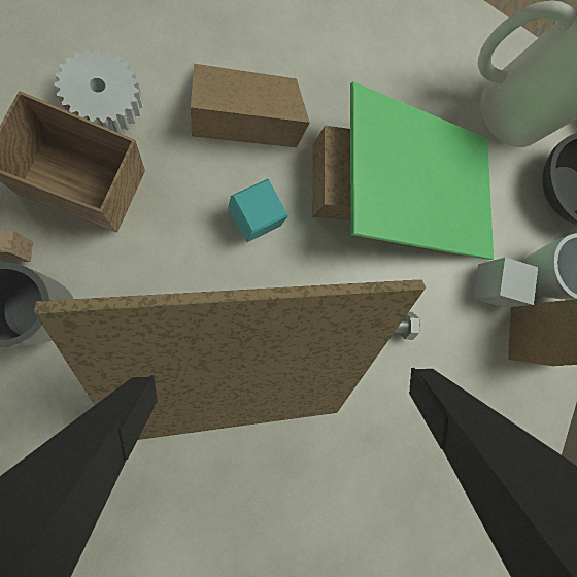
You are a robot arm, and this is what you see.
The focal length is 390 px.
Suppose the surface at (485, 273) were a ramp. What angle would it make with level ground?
About 90 degrees
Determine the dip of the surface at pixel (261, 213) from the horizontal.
About 0 degrees
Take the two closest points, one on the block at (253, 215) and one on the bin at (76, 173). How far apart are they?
About 64 millimeters
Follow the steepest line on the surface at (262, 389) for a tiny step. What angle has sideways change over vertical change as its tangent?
About 30 degrees
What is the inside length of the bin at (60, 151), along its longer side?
About 65 millimeters
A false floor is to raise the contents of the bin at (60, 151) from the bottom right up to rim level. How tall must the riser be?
About 44 millimeters
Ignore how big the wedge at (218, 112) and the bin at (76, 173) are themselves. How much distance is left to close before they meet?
About 43 millimeters
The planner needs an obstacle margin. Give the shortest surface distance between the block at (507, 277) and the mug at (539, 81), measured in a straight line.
About 117 millimeters
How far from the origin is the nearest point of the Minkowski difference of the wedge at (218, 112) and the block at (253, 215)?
About 39 millimeters
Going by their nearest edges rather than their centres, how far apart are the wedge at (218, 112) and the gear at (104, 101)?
About 35 millimeters
